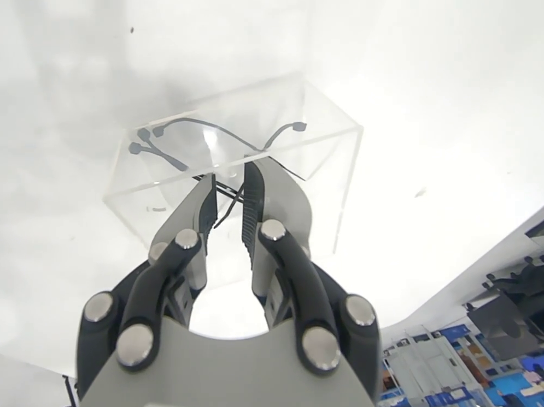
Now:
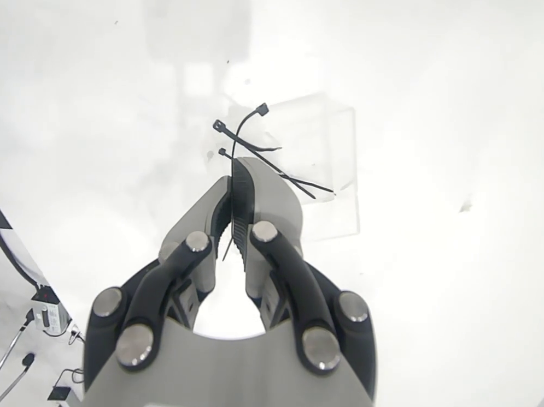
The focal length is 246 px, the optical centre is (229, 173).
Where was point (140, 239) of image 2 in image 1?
[50, 274]
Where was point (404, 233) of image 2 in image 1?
[362, 220]
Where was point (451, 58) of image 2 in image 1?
[466, 27]
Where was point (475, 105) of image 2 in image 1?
[469, 89]
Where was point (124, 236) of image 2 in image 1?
[23, 275]
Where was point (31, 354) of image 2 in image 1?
out of view
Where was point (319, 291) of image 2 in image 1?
on the gripper
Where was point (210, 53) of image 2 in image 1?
[94, 3]
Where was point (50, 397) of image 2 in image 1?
hidden
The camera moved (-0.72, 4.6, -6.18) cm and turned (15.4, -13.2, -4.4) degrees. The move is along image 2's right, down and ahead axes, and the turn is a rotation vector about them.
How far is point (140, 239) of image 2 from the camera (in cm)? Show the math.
In image 1: (50, 274)
Lens distortion: small
Without the rotation = (50, 274) rotated by (-15.4, 13.2, 4.4) degrees = (98, 328)
Disparity in y = 328 − 239 = 89 px
Pixels from centre = 328 − 173 = 155 px
Depth = (focal length × move down − pixels from centre × move ahead) / disparity = (246 × 4.6 − 155 × (-6.18)) / 89 = (1131.6 − (-957.9)) / 89 = 2089.5 / 89 = 23.5 cm
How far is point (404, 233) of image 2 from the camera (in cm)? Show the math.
In image 1: (362, 220)
Lens distortion: small
Without the rotation = (362, 220) rotated by (-15.4, 13.2, 4.4) degrees = (461, 328)
Disparity in y = 328 − 233 = 95 px
Pixels from centre = 328 − 173 = 155 px
Depth = (focal length × move down − pixels from centre × move ahead) / disparity = (246 × 4.6 − 155 × (-6.18)) / 95 = (1131.6 − (-957.9)) / 95 = 2089.5 / 95 = 22.0 cm
